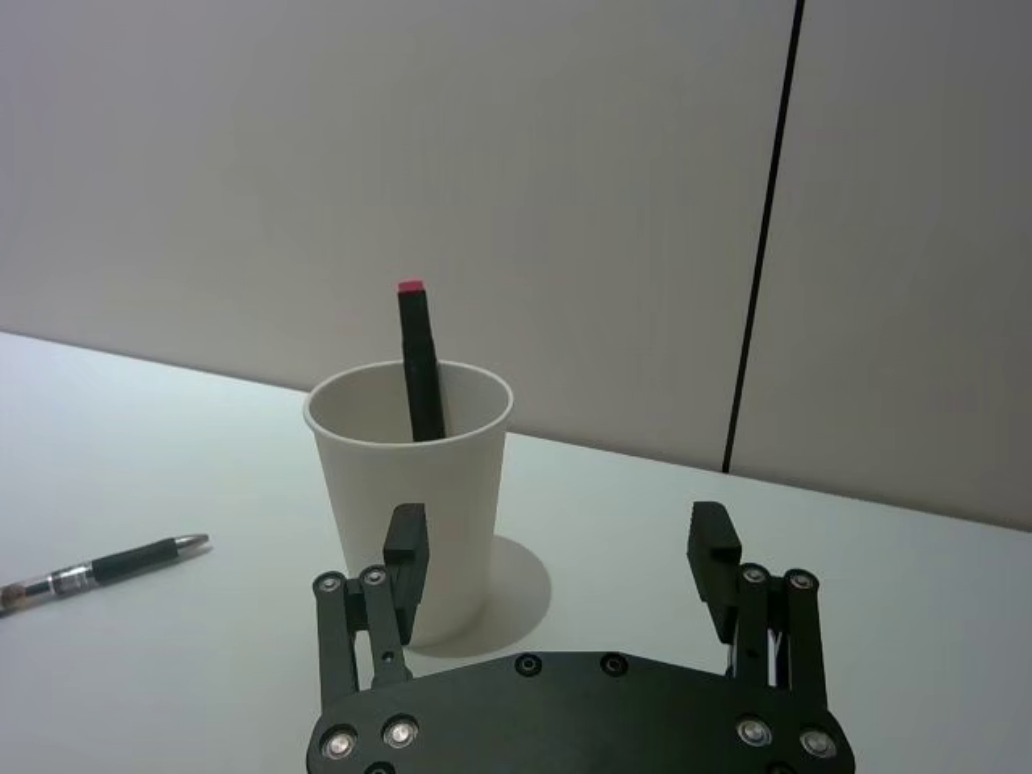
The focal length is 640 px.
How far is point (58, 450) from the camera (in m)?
0.447
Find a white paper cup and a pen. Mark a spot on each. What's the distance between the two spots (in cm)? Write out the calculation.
White paper cup: pixel (378, 471), depth: about 24.1 cm
Pen: pixel (84, 576), depth: about 31.9 cm
Offset across the image: about 17.9 cm
Depth offset = 31.9 - 24.1 = 7.8 cm
Straight-line distance = sqrt(offset across the image^2 + depth offset^2) = sqrt(17.9^2 + 7.8^2) = 19.5 cm
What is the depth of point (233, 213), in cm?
50.7
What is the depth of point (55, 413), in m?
0.499
